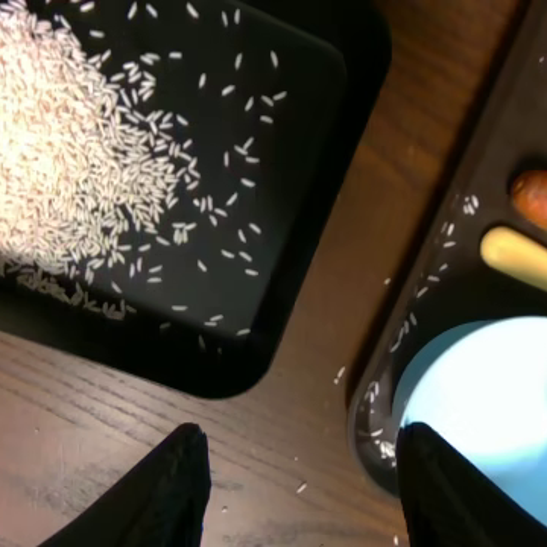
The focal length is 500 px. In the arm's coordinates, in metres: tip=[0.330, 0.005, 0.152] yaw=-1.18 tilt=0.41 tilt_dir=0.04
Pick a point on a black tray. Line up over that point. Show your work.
Black tray: at (327, 37)
Going straight down, the gripper lands at: (250, 317)
Error right in the picture ≈ 0.037 m
Error up in the picture ≈ 0.139 m
Picture right, in the arm's axes = (cos(yaw), sin(yaw)) = (cos(-1.18), sin(-1.18)) = (0.381, -0.925)
Picture up, in the arm's axes = (-sin(yaw), cos(yaw)) = (0.925, 0.381)
Move = error right × picture right + error up × picture up = 0.037 × (0.381, -0.925) + 0.139 × (0.925, 0.381) = (0.143, 0.019) m
Target = tip + move = (0.330, 0.005) + (0.143, 0.019) = (0.473, 0.024) m
Distance to move = √(0.143² + 0.019²) = 0.144 m
Already lined up (within 0.02 m)? 0.144 ≥ 0.02, so no
